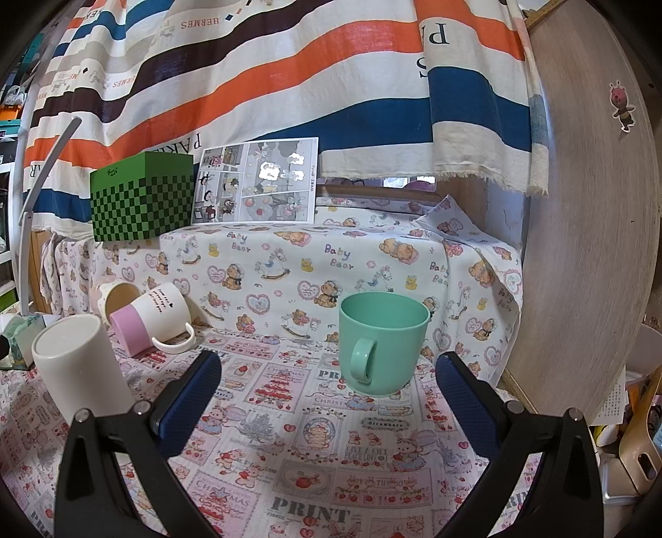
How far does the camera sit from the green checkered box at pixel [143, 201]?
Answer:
11.1 in or so.
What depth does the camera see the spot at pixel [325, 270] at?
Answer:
It's 12.2 in away.
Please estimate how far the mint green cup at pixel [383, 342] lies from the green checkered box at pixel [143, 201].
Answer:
My estimate is 14.3 in.
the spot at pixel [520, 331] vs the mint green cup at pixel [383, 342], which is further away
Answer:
I think the spot at pixel [520, 331].
